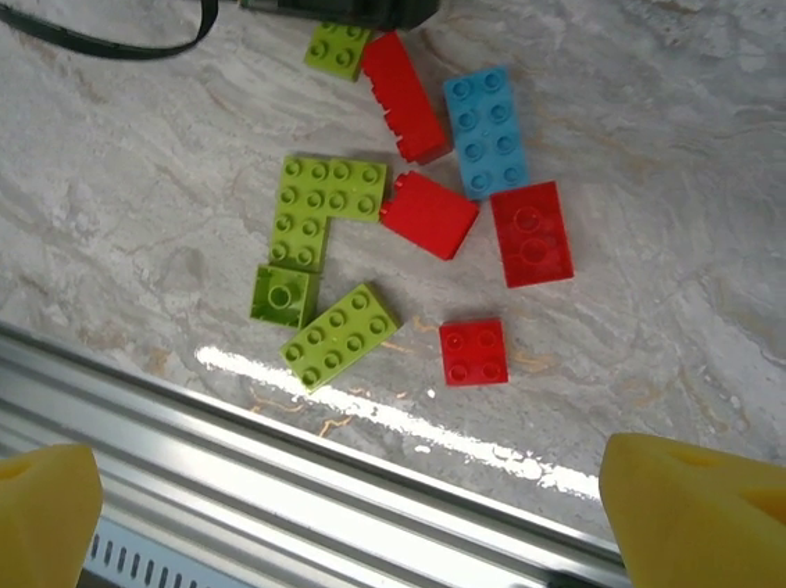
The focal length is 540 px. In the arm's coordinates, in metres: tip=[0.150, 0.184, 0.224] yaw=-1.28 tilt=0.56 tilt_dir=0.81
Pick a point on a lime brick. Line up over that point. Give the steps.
Lime brick: pixel (358, 322)
Where the gripper would land: (459, 340)
Offset right in the image: about -0.054 m
Offset up in the image: about 0.009 m
Image right, in the arm's axes = (cos(yaw), sin(yaw)) = (cos(-1.28), sin(-1.28)) = (0.287, -0.958)
Image up, in the arm's axes = (-sin(yaw), cos(yaw)) = (0.958, 0.287)
Move = offset right * image right + offset up * image up = -0.054 * (0.287, -0.958) + 0.009 * (0.958, 0.287) = (-0.007, 0.054) m
Target = tip + move = (0.150, 0.184) + (-0.007, 0.054) = (0.143, 0.238) m
Length of the move = sqrt((-0.007)^2 + 0.054^2) = 0.054 m
Lined up to begin with (within 0.02 m)? 0.054 >= 0.02, so no
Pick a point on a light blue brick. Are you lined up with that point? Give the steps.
Light blue brick: pixel (478, 99)
Where the gripper would land: (459, 340)
Offset right in the image: about 0.012 m
Offset up in the image: about 0.122 m
Image right, in the arm's axes = (cos(yaw), sin(yaw)) = (cos(-1.28), sin(-1.28)) = (0.287, -0.958)
Image up, in the arm's axes = (-sin(yaw), cos(yaw)) = (0.958, 0.287)
Move = offset right * image right + offset up * image up = 0.012 * (0.287, -0.958) + 0.122 * (0.958, 0.287) = (0.120, 0.024) m
Target = tip + move = (0.150, 0.184) + (0.120, 0.024) = (0.270, 0.208) m
Length of the move = sqrt(0.120^2 + 0.024^2) = 0.122 m
Lined up (within 0.02 m)? 0.122 >= 0.02, so no
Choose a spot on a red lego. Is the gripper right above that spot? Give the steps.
Red lego: pixel (531, 230)
Where the gripper would land: (459, 340)
Offset right in the image: about 0.036 m
Offset up in the image: about 0.054 m
Image right, in the arm's axes = (cos(yaw), sin(yaw)) = (cos(-1.28), sin(-1.28)) = (0.287, -0.958)
Image up, in the arm's axes = (-sin(yaw), cos(yaw)) = (0.958, 0.287)
Move = offset right * image right + offset up * image up = 0.036 * (0.287, -0.958) + 0.054 * (0.958, 0.287) = (0.062, -0.019) m
Target = tip + move = (0.150, 0.184) + (0.062, -0.019) = (0.212, 0.165) m
Length of the move = sqrt(0.062^2 + (-0.019)^2) = 0.065 m
Lined up (within 0.02 m)? 0.065 >= 0.02, so no
